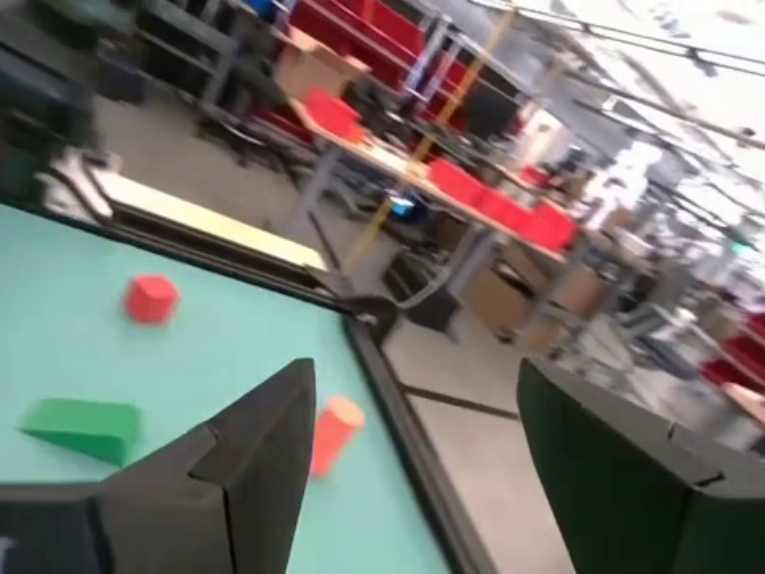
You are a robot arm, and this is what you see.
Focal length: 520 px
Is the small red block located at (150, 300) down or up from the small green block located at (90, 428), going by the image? Up.
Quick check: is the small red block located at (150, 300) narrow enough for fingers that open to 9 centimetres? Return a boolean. True
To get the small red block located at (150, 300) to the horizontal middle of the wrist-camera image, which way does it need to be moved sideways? Right.
